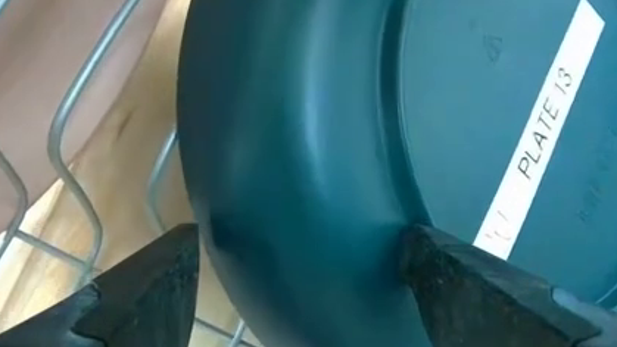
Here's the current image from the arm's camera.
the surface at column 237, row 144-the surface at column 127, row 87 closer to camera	The surface at column 237, row 144
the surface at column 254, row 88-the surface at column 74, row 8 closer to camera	The surface at column 254, row 88
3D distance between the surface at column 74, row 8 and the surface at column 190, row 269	11.7 cm
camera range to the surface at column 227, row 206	10.1 cm
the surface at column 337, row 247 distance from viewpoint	10.1 cm
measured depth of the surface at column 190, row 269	9.2 cm
